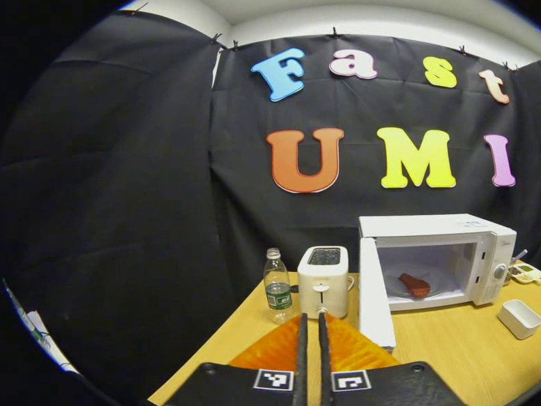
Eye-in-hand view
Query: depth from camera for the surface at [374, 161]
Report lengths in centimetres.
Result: 76.2 cm
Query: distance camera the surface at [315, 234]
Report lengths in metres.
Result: 0.806 m
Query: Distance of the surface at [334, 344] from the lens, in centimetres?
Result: 8.7 cm
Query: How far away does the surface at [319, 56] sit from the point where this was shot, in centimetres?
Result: 80.4 cm
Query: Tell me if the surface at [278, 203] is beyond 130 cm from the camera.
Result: no
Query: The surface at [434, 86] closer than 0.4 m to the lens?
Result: no
